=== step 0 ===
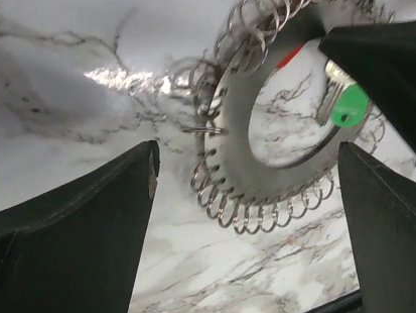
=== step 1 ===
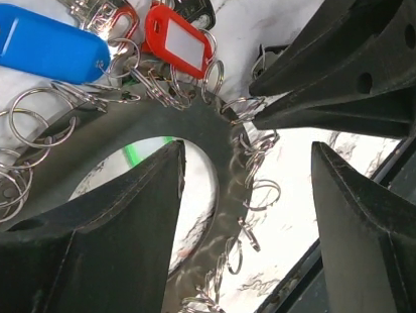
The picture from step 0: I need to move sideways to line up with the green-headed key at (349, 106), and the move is 6.2 cm to the right.
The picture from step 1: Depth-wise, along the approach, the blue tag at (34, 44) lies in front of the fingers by 2.5 cm.
